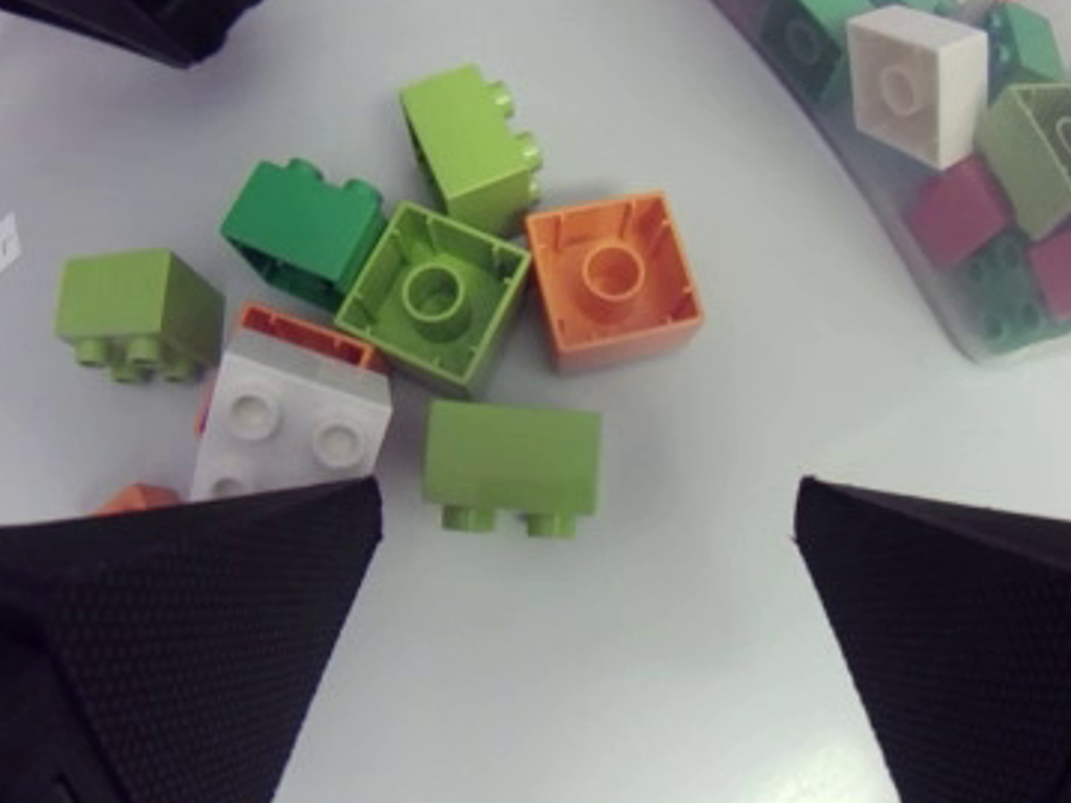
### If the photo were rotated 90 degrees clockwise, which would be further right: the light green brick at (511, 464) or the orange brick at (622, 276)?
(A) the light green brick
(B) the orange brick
(B) the orange brick

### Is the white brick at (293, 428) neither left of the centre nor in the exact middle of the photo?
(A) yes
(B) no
(B) no

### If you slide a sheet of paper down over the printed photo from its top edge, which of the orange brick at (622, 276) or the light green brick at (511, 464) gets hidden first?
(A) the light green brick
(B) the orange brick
(B) the orange brick

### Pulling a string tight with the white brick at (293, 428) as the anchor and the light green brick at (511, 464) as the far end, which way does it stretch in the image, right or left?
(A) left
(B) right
(B) right

